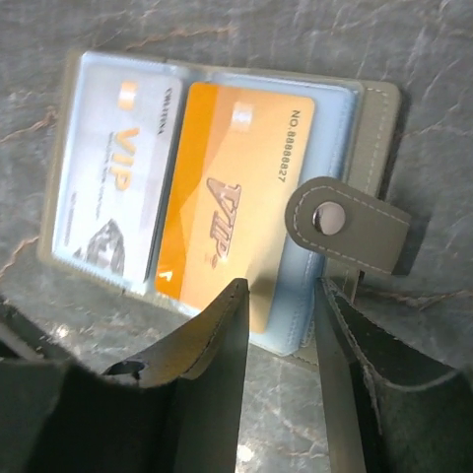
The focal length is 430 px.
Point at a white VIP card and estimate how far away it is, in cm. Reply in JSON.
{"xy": [126, 99], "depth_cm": 17.7}
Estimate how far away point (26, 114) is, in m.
0.230
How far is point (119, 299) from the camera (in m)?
0.202
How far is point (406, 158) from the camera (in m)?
0.141
